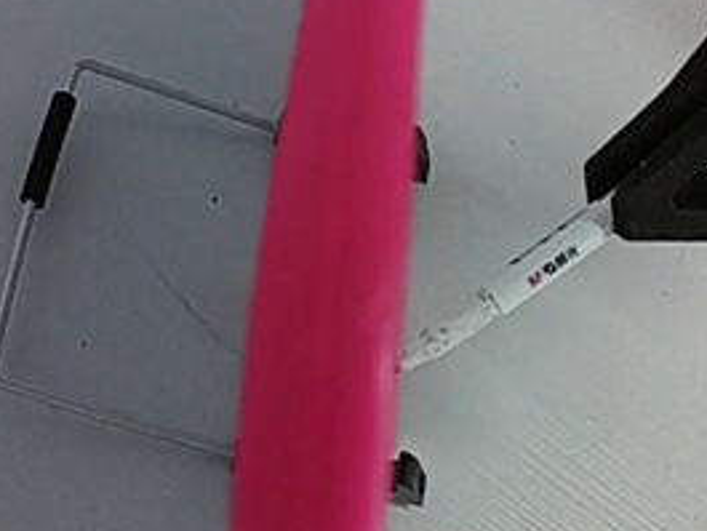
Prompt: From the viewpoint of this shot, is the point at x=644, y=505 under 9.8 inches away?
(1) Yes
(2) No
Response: (2)

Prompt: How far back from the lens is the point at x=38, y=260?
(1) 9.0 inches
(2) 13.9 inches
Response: (2)

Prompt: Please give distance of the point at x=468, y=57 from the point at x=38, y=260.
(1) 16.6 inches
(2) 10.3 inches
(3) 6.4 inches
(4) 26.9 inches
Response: (2)

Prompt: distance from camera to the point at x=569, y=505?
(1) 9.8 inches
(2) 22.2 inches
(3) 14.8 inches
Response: (3)

